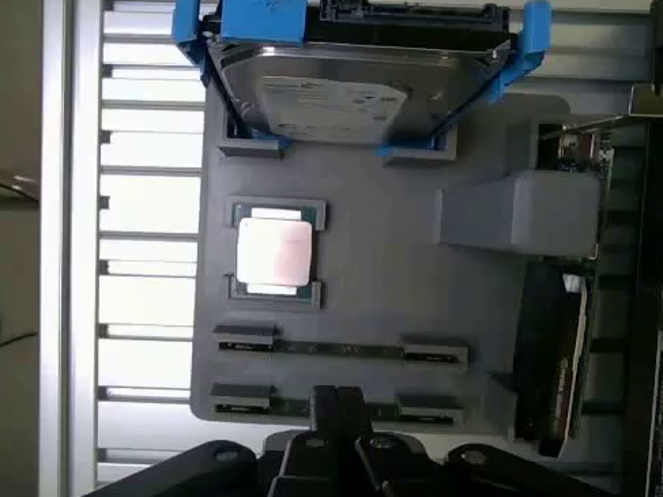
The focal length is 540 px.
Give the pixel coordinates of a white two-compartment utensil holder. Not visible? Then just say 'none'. none
